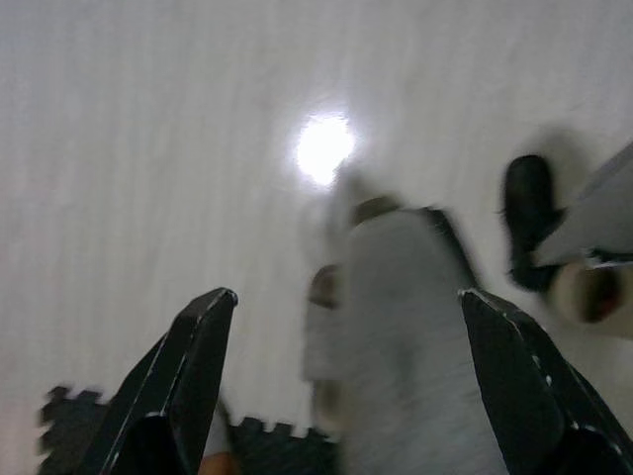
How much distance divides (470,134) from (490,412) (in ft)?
1.839

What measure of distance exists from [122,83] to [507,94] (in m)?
0.576

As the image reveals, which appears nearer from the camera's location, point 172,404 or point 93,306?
point 172,404

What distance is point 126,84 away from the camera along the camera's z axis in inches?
24.05

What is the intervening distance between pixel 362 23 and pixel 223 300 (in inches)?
22.64

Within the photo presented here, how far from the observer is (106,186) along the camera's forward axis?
2.054 ft

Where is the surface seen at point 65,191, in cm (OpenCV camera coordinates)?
(-39.9, -7.1, 63.0)

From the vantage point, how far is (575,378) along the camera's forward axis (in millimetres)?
72

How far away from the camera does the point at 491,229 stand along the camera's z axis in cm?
60.5

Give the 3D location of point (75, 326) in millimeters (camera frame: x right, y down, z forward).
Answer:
(-396, 146, 650)

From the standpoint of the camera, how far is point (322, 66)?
23.13 inches

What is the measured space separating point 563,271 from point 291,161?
42.1 centimetres

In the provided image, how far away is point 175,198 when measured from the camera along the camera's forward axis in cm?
62.2

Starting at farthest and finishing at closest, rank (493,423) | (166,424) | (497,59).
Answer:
(497,59), (493,423), (166,424)

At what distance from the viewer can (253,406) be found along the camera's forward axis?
0.642m

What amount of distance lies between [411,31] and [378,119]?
131mm

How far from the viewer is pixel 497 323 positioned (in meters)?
0.093

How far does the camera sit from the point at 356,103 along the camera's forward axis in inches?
23.31

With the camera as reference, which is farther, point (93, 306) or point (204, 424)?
point (93, 306)

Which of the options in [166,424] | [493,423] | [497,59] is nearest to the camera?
[166,424]

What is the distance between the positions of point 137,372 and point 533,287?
0.624 m

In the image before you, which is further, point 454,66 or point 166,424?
point 454,66

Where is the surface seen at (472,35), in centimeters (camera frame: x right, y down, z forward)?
(21.8, -28.7, 57.1)
